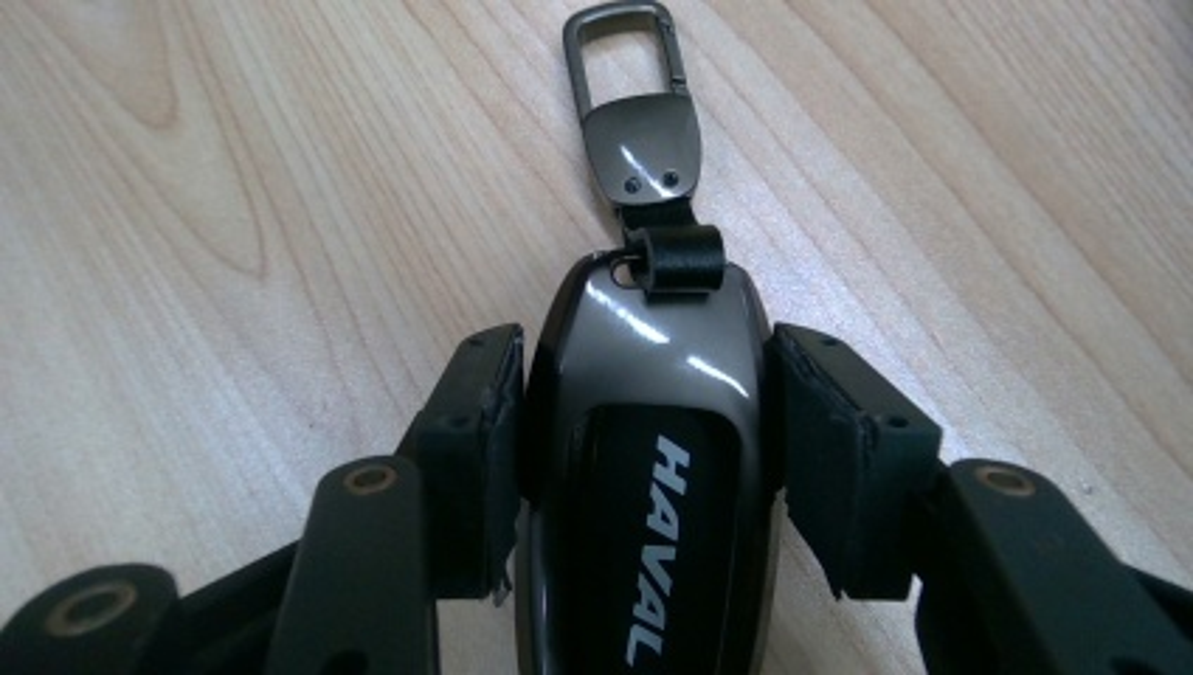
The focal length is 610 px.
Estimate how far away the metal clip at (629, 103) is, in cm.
11.1
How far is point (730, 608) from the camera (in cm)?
8.0
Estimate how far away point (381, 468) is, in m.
0.069
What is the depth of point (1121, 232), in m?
0.109
